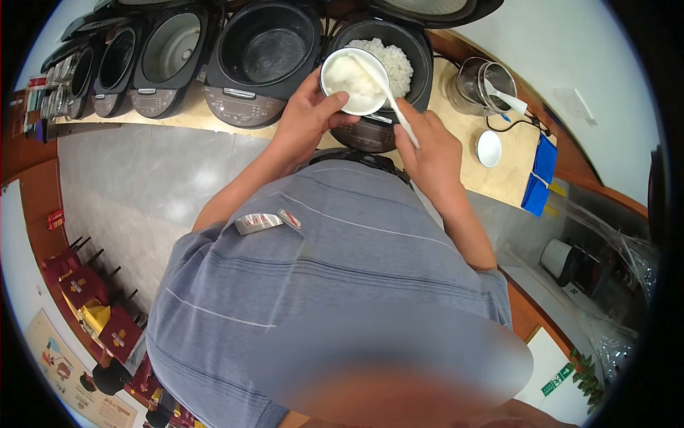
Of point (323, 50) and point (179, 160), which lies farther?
point (179, 160)

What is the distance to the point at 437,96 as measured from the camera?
1.761 ft

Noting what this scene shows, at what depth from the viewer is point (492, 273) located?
0.306 m

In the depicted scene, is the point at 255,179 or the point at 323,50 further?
the point at 323,50

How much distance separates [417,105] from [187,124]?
62.1 centimetres

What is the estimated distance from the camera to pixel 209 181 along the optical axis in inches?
53.87

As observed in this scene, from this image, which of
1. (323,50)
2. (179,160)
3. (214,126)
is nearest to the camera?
(323,50)

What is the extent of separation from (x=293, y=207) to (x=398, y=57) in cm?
44.0

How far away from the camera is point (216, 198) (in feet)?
1.091

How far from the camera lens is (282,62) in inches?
17.71

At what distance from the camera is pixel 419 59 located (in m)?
0.374

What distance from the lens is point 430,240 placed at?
234mm

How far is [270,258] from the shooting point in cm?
19.3

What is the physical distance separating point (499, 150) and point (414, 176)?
1.603 ft

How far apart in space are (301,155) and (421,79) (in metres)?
0.314

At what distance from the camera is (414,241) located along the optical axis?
0.748 feet

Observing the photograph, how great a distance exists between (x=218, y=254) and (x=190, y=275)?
0.143 ft

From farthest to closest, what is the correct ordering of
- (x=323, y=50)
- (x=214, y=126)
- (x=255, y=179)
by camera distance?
(x=214, y=126)
(x=323, y=50)
(x=255, y=179)

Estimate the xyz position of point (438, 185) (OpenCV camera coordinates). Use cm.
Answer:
(15.5, -2.3, 29.0)

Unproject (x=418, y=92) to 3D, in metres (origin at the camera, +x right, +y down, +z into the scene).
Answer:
(0.182, -0.226, 0.391)

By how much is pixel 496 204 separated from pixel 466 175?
109.1 cm

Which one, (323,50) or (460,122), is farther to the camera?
(460,122)

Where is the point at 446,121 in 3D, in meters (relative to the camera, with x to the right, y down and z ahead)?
(0.350, -0.242, 0.565)
